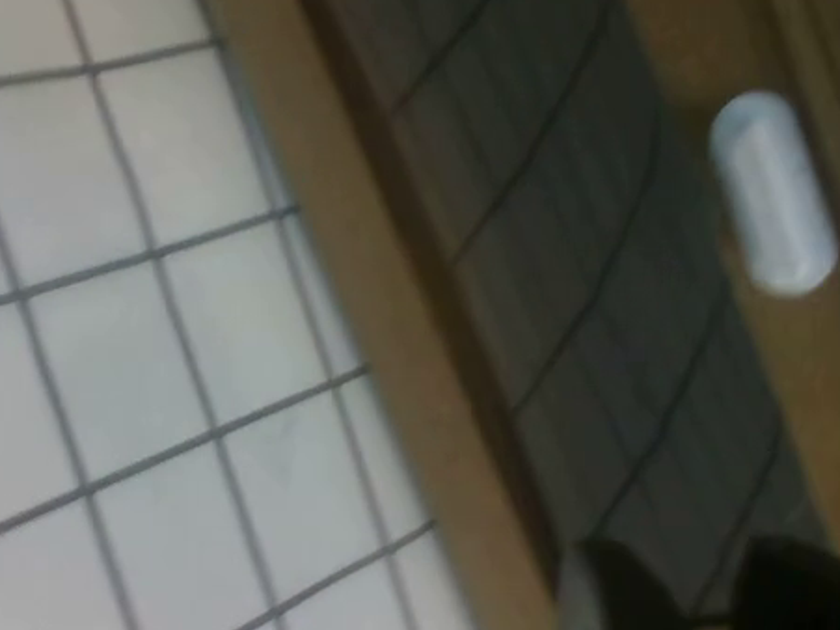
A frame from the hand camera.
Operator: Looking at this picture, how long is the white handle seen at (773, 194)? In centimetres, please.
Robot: 4.0 cm
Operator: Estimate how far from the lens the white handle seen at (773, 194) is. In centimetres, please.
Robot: 21.4 cm
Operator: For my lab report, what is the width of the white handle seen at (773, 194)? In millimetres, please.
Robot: 18 mm
